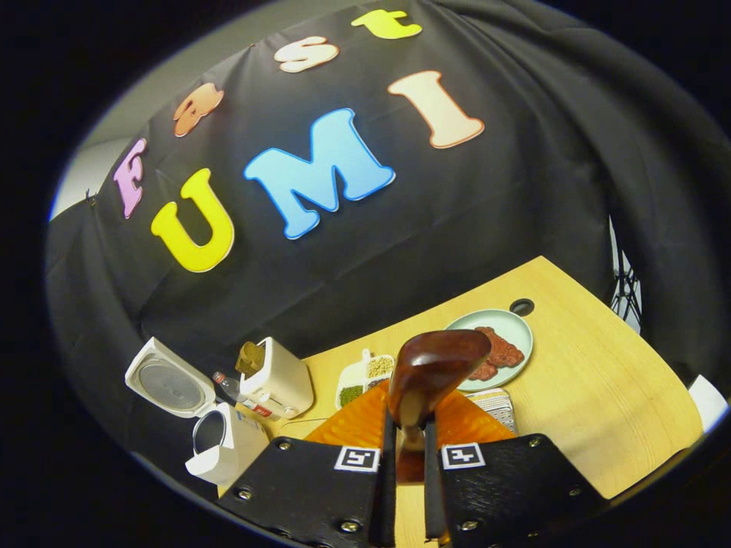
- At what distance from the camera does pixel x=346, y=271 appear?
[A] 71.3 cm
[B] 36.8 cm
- [A]
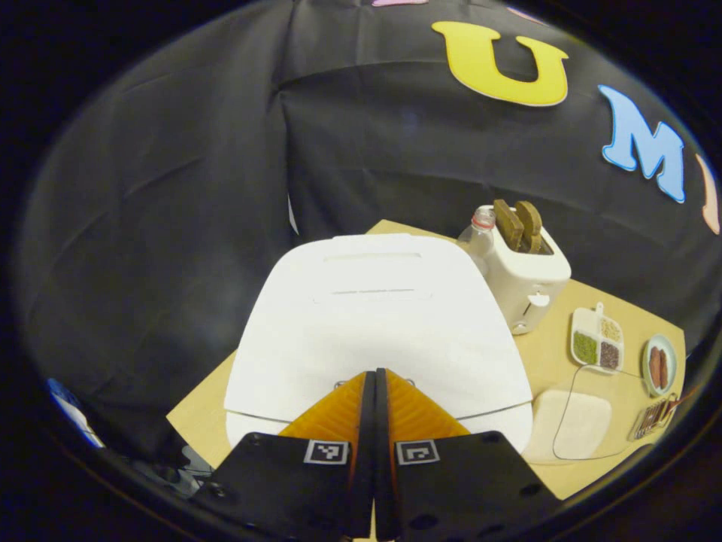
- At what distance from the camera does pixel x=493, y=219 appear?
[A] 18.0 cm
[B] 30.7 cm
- [B]
